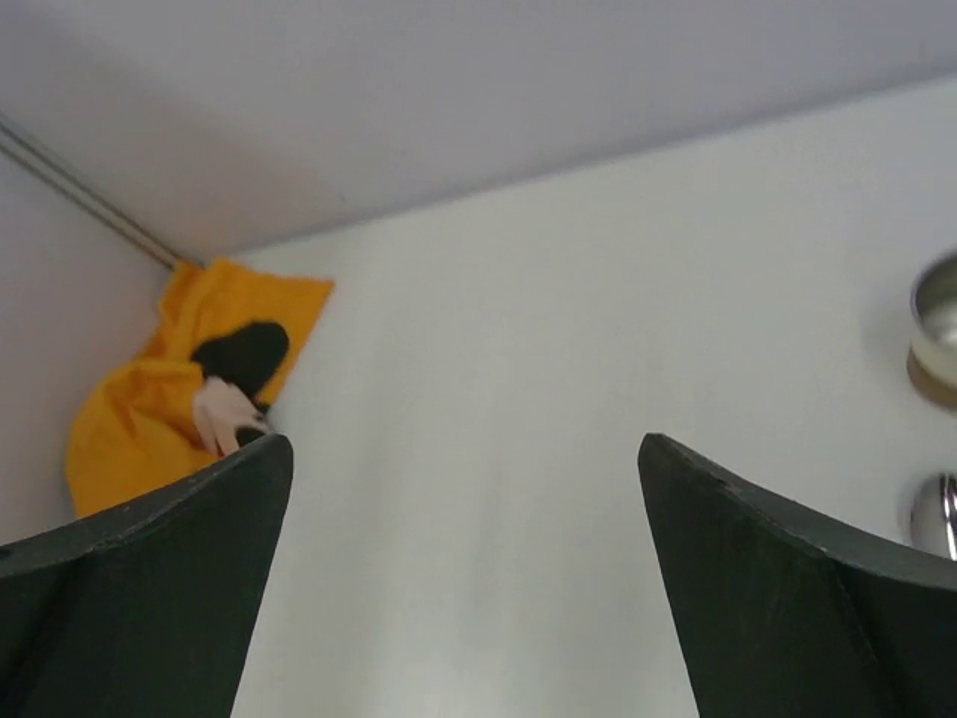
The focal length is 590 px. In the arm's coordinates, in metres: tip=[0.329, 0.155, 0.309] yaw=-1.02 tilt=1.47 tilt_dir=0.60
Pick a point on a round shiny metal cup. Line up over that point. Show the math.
Round shiny metal cup: at (935, 337)
Spot straight below the gripper: (681, 627)
Gap right in the image ~ 0.174 m
Gap up in the image ~ 0.122 m
Image right, in the arm's axes = (cos(yaw), sin(yaw)) = (cos(-1.02), sin(-1.02)) = (0.523, -0.852)
Image up, in the arm's axes = (-sin(yaw), cos(yaw)) = (0.852, 0.523)
Move = gap right * image right + gap up * image up = 0.174 * (0.523, -0.852) + 0.122 * (0.852, 0.523) = (0.195, -0.084) m
New position = tip + move = (0.329, 0.155) + (0.195, -0.084) = (0.524, 0.071) m
Distance to move = sqrt(0.195**2 + (-0.084)**2) = 0.212 m
Lined up before the move (within 0.02 m)? 0.212 >= 0.02, so no
